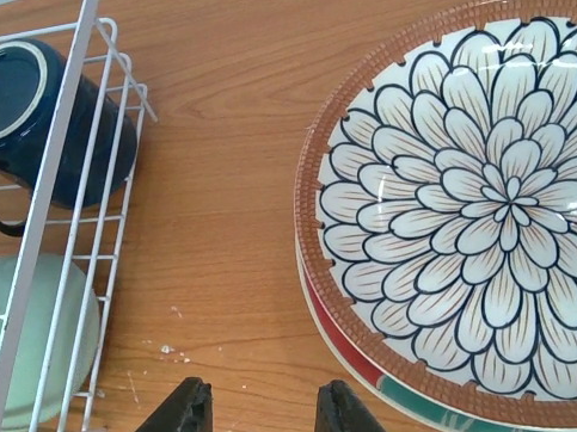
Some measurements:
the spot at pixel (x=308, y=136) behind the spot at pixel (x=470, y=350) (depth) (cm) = 4
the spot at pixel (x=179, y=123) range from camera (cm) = 37
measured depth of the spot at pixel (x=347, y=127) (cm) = 26
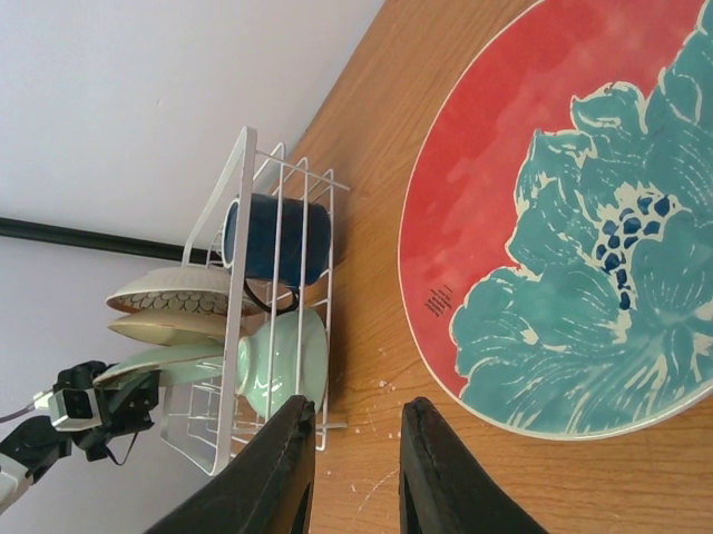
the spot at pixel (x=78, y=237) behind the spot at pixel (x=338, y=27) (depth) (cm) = 41
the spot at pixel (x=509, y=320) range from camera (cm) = 23
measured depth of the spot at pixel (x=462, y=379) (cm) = 24
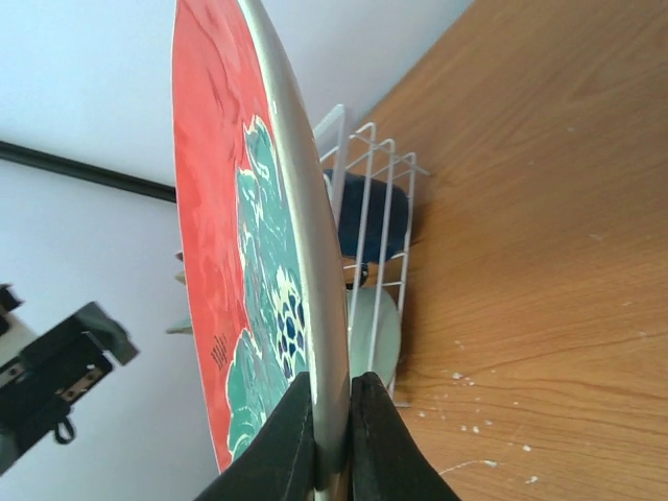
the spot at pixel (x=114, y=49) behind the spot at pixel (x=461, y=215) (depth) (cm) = 17
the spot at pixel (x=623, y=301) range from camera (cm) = 23
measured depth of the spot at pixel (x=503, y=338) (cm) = 30
